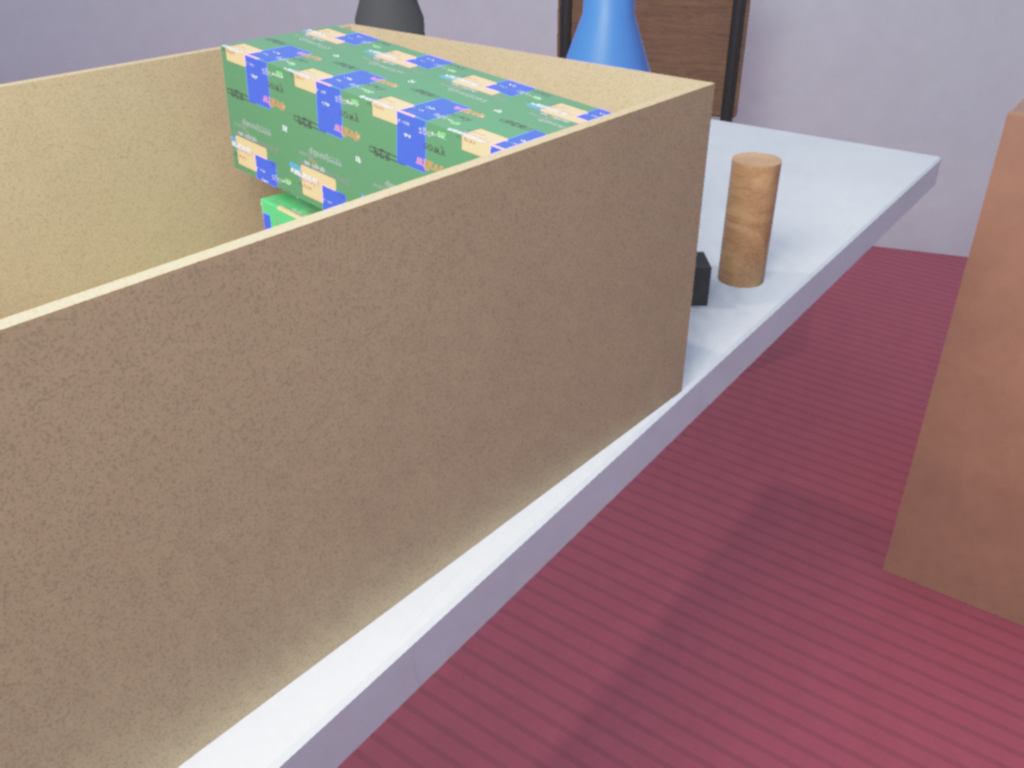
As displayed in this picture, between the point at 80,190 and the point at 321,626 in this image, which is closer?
the point at 321,626

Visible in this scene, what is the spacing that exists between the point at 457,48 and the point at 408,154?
0.138 metres

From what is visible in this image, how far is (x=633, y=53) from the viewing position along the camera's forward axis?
55.3 centimetres

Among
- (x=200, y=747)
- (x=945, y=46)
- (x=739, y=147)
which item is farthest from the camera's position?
(x=945, y=46)

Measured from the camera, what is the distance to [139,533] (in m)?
0.260

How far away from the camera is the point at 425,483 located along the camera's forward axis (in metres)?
0.357

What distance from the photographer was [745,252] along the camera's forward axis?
61.7 cm

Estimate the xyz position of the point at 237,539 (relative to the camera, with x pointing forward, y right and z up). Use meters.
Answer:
(0.290, -0.088, -0.050)

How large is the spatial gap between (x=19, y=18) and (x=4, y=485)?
384.3 cm

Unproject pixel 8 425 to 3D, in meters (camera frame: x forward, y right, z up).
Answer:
(0.220, -0.123, -0.010)

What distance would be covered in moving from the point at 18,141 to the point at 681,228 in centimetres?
32.7

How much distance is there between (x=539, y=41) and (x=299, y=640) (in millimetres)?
2699

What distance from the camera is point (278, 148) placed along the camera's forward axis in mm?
473

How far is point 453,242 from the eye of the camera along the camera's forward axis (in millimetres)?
322

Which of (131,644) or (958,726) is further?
(958,726)

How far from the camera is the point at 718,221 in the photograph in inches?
29.23

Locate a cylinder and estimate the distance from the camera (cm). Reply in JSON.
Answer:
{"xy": [749, 218], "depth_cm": 60.5}

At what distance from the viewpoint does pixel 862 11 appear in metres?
2.440
